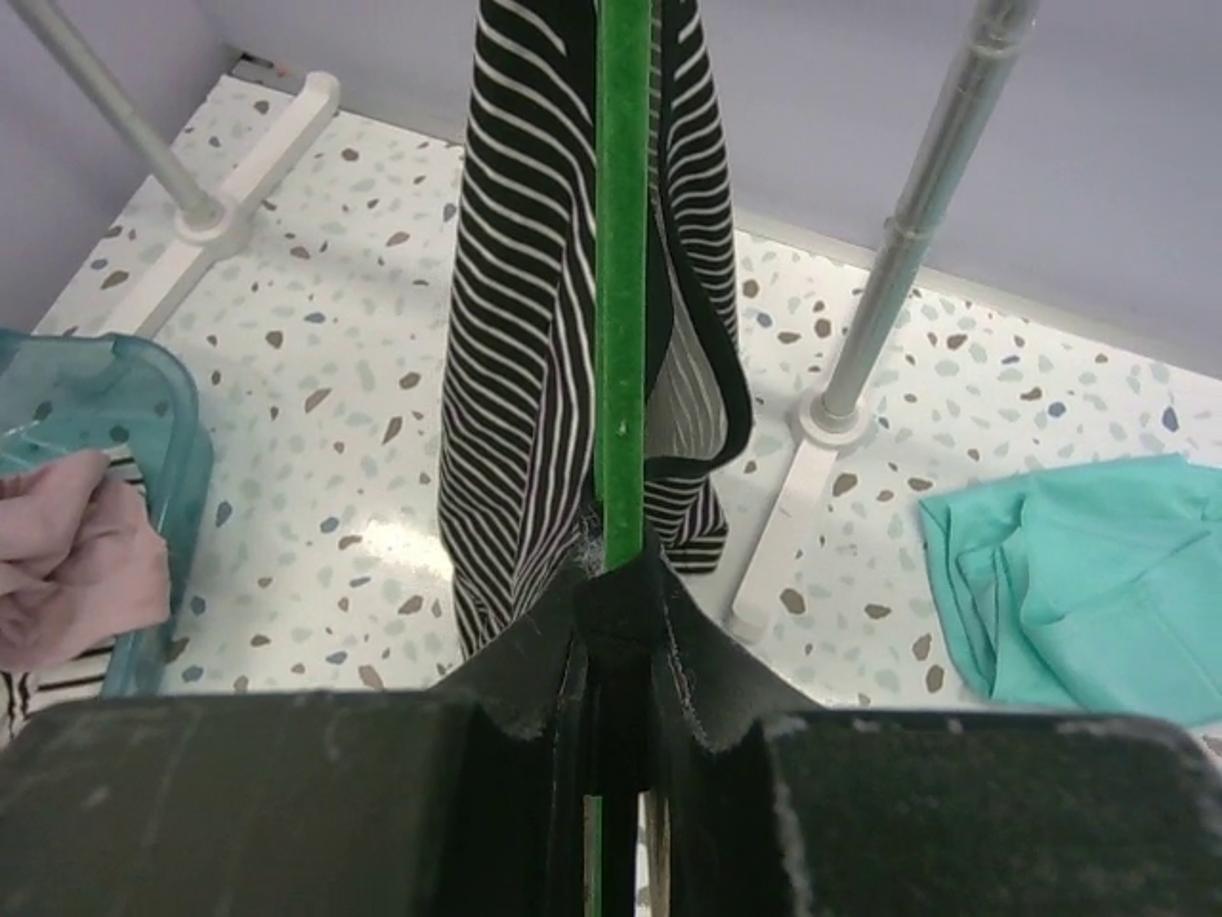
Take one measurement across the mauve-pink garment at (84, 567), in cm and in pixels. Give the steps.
True size ~ 14.1 cm
Endpoints: (84, 451), (84, 650)
Size in pixels = 650 - 451 = 199 px
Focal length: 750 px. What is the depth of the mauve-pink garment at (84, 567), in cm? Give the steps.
Depth = focal length * true size / size in pixels = 750 * 14.1 / 199 = 53.1 cm
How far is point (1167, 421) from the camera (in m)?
0.60
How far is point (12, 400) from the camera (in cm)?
62.7
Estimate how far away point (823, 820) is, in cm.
3.0
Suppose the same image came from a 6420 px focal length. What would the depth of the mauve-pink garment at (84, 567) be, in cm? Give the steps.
Depth = focal length * true size / size in pixels = 6420 * 14.1 / 199 = 454.9 cm
